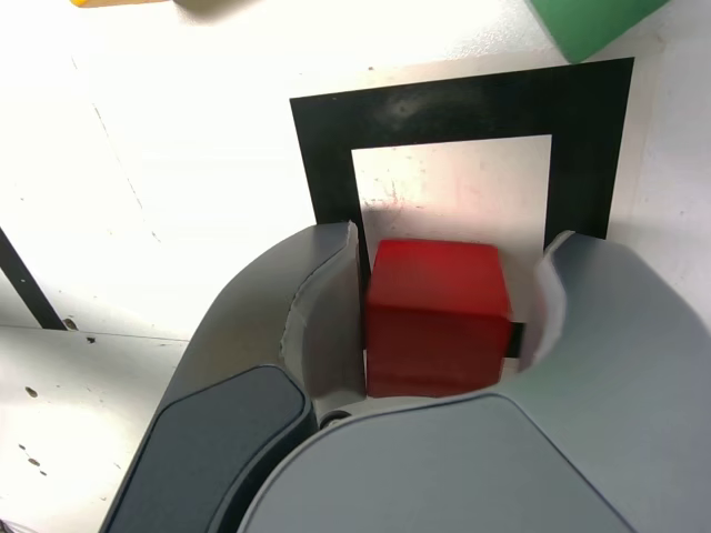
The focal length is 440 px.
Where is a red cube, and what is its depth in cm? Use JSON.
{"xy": [438, 308], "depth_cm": 11.7}
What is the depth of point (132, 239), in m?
0.19
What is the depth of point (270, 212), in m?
0.17
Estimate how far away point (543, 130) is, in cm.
12.5
